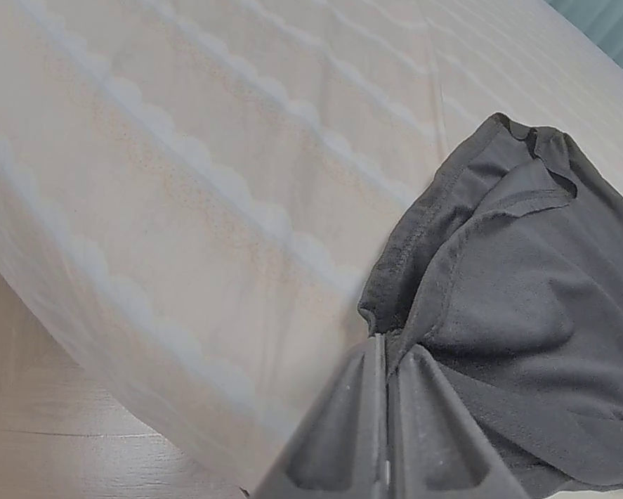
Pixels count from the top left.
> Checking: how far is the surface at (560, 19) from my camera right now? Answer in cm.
83.5
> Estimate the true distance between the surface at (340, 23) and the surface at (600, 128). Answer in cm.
45.4
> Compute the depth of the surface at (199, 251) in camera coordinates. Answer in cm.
17.7
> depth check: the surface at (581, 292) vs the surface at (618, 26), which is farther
surface at (618, 26)
